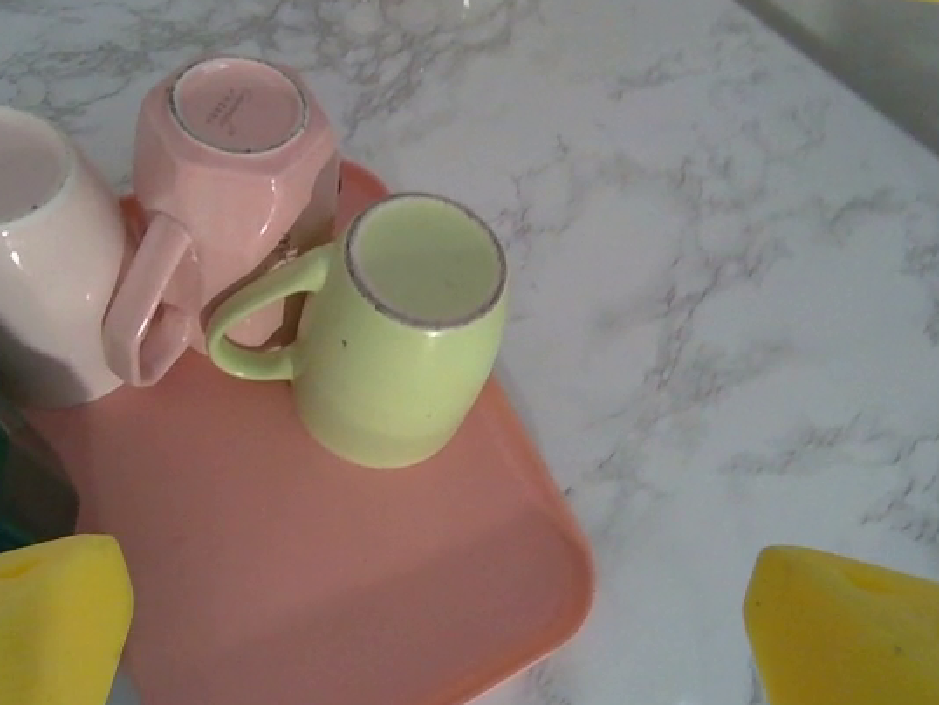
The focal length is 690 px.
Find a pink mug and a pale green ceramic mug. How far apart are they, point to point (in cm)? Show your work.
Pink mug: at (234, 166), depth ≈ 22.5 cm
Pale green ceramic mug: at (390, 358), depth ≈ 22.8 cm
Gap across the image ≈ 8.1 cm
Depth gap = 22.8 − 22.5 = 0.3 cm
Distance = √(gap across the image² + depth gap²) = √(8.1² + 0.3²) = 8.1 cm
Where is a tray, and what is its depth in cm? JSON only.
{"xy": [327, 602], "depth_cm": 27.3}
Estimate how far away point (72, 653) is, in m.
0.08
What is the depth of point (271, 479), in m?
0.29
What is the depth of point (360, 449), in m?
0.29
